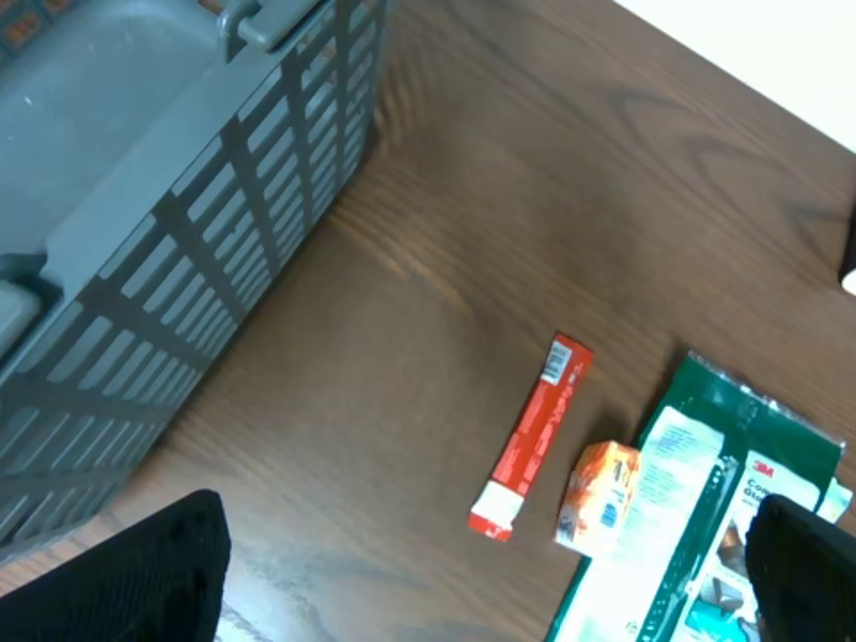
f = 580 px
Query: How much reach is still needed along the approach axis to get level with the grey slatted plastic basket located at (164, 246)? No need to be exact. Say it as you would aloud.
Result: One hundred thirty-three millimetres.
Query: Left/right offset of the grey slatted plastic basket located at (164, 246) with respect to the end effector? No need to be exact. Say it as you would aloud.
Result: Left: one hundred twenty-one millimetres.
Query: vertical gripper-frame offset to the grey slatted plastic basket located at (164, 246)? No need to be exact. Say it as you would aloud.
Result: Up: three millimetres.
